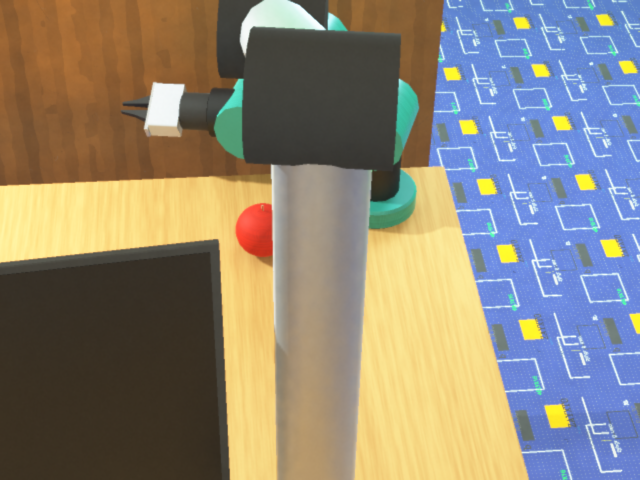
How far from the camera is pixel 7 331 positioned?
1.200m

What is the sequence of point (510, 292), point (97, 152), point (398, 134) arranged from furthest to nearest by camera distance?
1. point (510, 292)
2. point (97, 152)
3. point (398, 134)

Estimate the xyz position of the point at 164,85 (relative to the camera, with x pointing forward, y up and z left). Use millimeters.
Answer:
(2052, 248, 249)

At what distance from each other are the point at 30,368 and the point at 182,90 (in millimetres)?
887

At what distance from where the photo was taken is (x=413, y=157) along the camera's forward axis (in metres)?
2.316

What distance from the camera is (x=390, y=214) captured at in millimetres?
1979

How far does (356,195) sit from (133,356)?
369 mm

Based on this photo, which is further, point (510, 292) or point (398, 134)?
point (510, 292)

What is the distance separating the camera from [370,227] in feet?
6.535

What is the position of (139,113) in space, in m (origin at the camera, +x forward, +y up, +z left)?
(2.047, 0.202, 0.289)

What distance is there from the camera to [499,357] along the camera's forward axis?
2981 mm

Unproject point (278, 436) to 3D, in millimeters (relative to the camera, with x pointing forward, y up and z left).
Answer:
(1219, -187, 40)

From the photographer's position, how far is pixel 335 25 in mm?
1893

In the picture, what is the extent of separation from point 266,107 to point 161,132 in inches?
45.35

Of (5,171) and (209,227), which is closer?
(209,227)

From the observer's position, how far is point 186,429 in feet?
4.386

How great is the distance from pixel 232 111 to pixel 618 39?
2.363 metres

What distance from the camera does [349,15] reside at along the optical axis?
2108mm

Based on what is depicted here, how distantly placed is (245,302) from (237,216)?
0.196 m

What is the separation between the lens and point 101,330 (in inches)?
48.09

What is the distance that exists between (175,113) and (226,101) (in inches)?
3.43

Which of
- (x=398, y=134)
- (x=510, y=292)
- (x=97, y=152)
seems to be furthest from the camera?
(x=510, y=292)
